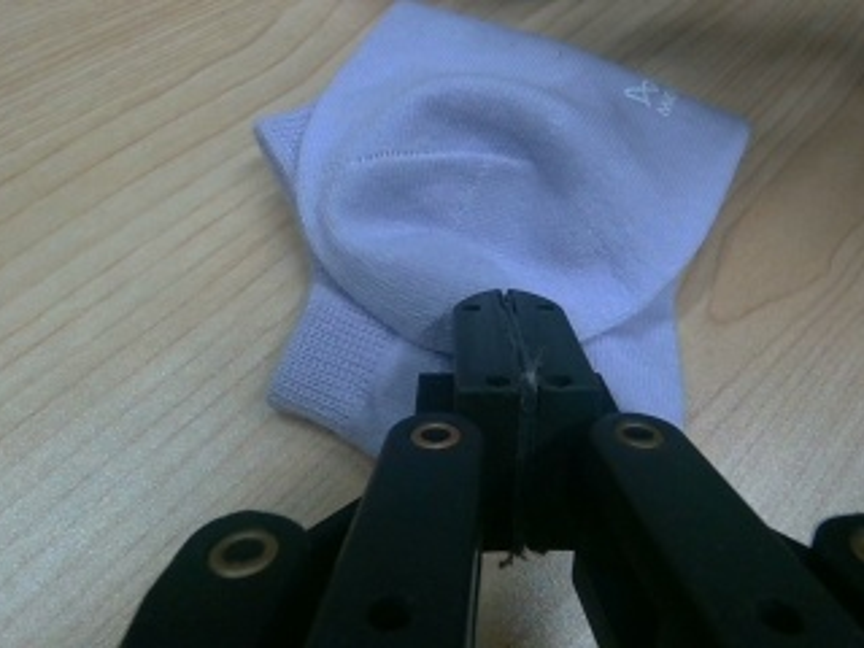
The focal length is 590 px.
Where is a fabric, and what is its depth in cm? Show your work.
Position in the image: (492, 163)
Opposite edges: (296, 206), (673, 292)
Size in the image = sqrt((673 - 296)**2 + (292 - 206)**2) = 387 px
Actual size ~ 7.2 cm
Depth = focal length * actual size / size in the image = 590 * 7.2 / 387 = 11.0 cm
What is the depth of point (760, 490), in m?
0.111
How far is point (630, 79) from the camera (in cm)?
13.9
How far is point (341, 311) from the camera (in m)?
0.098
